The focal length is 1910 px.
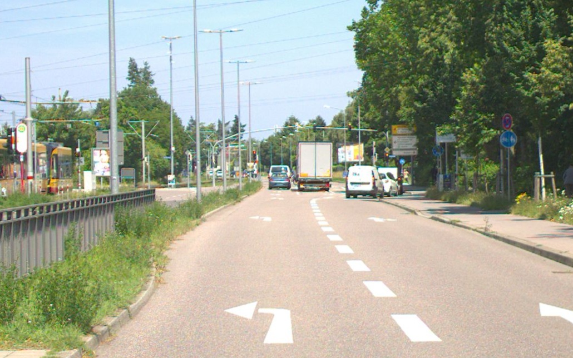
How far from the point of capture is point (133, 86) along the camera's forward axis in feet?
137

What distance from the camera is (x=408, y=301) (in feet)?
70.1

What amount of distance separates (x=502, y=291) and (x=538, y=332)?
20.4 feet

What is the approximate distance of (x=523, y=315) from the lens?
64.4 feet

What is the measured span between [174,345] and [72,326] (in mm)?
951

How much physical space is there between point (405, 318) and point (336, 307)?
5.14 feet

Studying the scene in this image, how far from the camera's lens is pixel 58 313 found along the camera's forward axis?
1584cm

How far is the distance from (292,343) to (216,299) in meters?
5.57

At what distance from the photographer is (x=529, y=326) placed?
716 inches

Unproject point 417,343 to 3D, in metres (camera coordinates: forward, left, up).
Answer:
(16.36, -1.12, -1.41)

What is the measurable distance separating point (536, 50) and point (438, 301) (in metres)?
37.7

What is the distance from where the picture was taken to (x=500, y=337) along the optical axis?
17095 mm

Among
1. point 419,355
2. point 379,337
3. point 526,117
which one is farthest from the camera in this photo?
point 526,117

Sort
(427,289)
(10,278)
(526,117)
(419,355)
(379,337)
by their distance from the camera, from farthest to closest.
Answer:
(526,117)
(427,289)
(10,278)
(379,337)
(419,355)

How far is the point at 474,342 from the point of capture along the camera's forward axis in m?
16.4

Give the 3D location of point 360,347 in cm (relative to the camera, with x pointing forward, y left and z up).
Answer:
(1607, -63, -141)

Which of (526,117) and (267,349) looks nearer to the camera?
(267,349)

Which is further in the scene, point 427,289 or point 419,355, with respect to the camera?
point 427,289

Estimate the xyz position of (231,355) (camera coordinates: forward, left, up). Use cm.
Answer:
(1532, 44, -141)

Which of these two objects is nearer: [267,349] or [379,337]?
[267,349]

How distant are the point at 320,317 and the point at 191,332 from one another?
2.16 metres

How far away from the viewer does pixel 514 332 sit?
17532 millimetres

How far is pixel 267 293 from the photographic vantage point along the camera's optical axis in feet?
74.9
